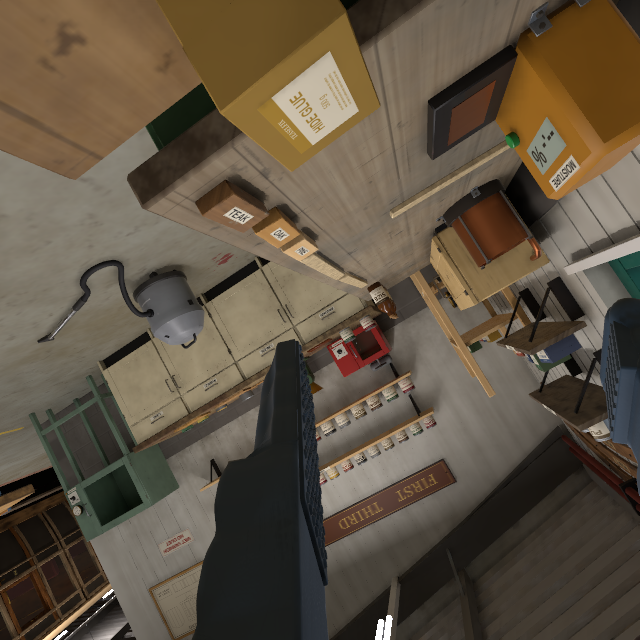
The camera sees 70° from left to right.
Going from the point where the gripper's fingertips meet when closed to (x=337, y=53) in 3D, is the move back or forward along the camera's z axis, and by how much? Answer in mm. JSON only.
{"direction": "forward", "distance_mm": 45}

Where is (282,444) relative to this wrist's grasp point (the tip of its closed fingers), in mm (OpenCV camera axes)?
(-5, 13, -71)

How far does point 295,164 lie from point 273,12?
0.377ft

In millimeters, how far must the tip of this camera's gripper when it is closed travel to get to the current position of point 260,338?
3362

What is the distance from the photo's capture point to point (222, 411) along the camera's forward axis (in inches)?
171.30

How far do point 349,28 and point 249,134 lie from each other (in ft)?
0.262

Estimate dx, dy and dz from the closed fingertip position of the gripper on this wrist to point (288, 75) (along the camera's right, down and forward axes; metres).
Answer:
(-0.011, -0.155, 0.041)

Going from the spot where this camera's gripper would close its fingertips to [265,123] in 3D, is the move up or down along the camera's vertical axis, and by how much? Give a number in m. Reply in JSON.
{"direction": "up", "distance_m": 0.141}

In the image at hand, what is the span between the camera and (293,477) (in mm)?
117

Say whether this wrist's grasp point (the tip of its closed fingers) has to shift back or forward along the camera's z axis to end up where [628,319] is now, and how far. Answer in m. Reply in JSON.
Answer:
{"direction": "back", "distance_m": 0.042}

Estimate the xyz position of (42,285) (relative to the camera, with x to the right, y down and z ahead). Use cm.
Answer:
(-139.4, -17.3, 227.5)

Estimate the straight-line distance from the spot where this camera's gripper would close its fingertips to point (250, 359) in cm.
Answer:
340.5

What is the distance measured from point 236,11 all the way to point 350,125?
0.114 meters

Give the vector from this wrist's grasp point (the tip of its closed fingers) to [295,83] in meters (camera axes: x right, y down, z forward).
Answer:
(-0.008, -0.155, 0.049)

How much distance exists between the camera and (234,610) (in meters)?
0.089

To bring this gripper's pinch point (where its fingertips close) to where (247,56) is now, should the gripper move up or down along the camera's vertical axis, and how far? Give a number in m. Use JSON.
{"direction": "up", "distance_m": 0.161}

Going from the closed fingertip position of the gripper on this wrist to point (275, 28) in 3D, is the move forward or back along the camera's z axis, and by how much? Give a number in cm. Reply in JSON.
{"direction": "forward", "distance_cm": 3.0}

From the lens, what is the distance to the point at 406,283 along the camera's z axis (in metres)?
3.971

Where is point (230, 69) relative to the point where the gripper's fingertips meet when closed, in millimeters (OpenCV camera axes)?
(-42, -156, 38)

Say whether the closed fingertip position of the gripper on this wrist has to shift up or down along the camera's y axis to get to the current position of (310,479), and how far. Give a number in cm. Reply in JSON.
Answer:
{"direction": "down", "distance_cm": 2.3}
